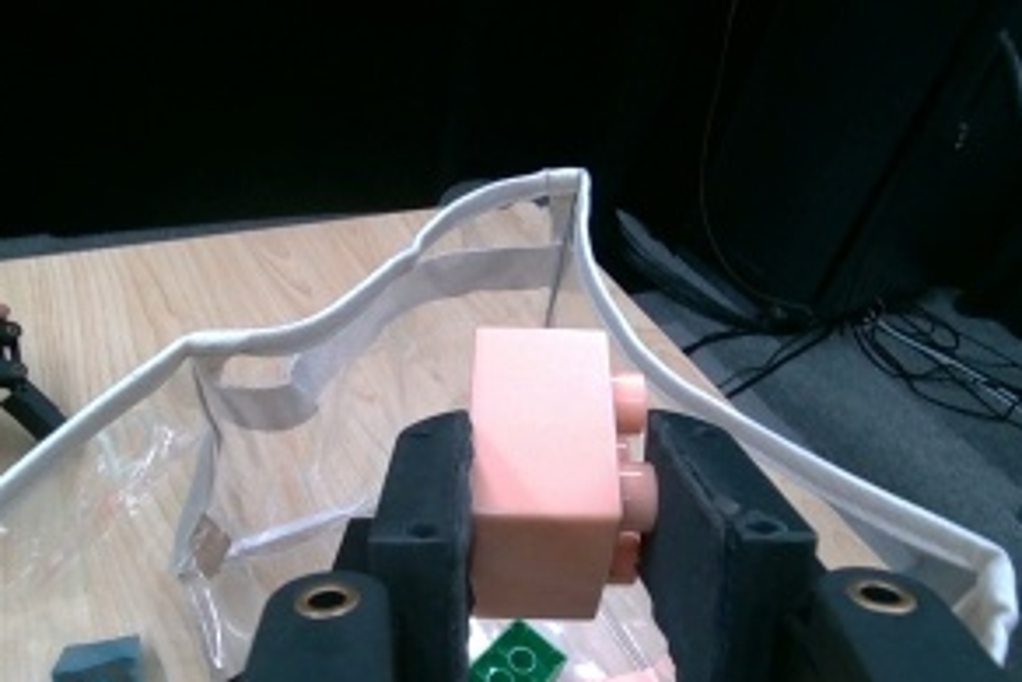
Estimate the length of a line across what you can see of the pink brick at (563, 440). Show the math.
Real size ≈ 4.4 cm
Opposite edges: (563, 330), (563, 617)
Size in pixels = 617 - 330 = 287 px
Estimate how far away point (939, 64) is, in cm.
127.5
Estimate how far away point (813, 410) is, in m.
1.589
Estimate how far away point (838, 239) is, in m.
1.536
